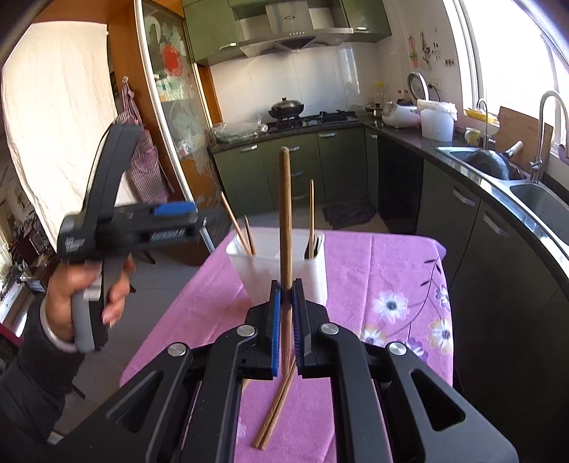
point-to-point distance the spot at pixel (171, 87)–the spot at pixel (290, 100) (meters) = 0.98
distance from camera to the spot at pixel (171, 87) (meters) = 1.12
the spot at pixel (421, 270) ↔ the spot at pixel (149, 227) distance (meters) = 0.48
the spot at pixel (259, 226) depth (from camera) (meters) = 2.03
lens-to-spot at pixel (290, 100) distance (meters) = 1.63
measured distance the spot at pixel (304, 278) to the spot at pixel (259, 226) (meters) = 1.75
